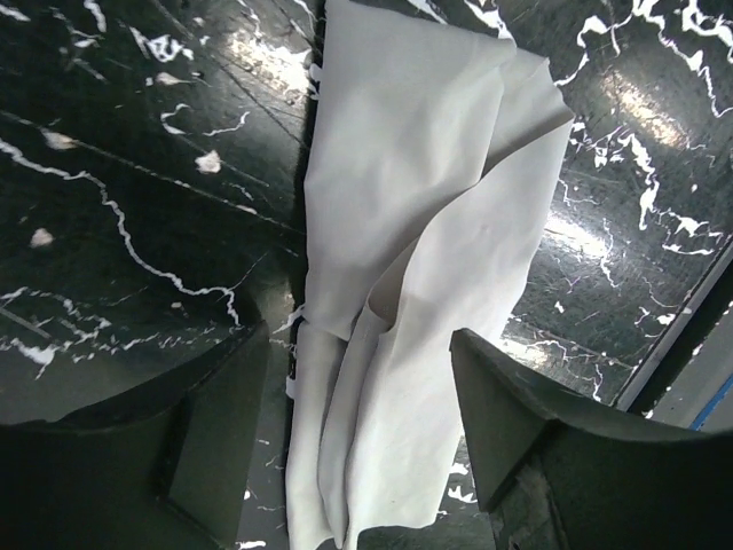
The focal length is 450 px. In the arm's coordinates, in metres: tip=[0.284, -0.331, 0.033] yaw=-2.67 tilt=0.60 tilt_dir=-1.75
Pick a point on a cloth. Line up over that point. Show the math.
Cloth: pixel (443, 123)
Spot straight below the gripper: (353, 325)
Offset right in the picture ~ 0.028 m
Offset up in the picture ~ 0.068 m
Picture right, in the arm's axes = (cos(yaw), sin(yaw)) = (cos(-2.67), sin(-2.67)) = (-0.891, -0.454)
Picture up, in the arm's axes = (-sin(yaw), cos(yaw)) = (0.454, -0.891)
Move = offset right * picture right + offset up * picture up = 0.028 * (-0.891, -0.454) + 0.068 * (0.454, -0.891) = (0.006, -0.073) m
New position = tip + move = (0.284, -0.331) + (0.006, -0.073) = (0.290, -0.404) m
Length of the move = sqrt(0.006**2 + (-0.073)**2) = 0.073 m
Already lined up (within 0.02 m)? 0.073 >= 0.02, so no
